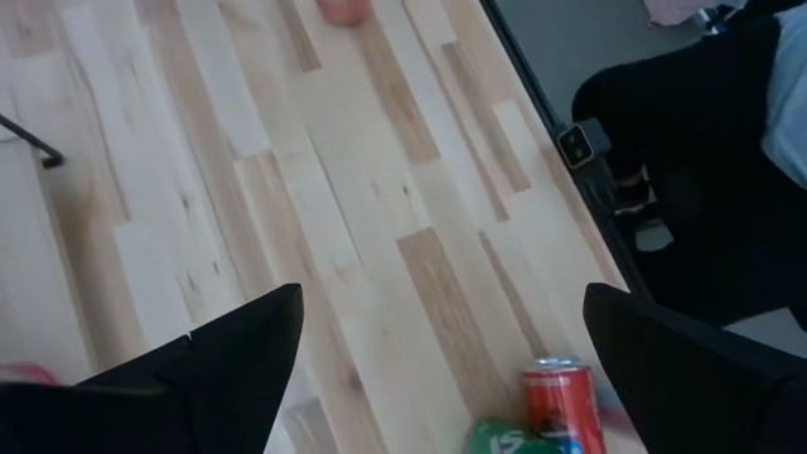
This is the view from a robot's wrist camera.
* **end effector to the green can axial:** 0.18 meters
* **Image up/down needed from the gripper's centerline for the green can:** Down
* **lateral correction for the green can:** Right
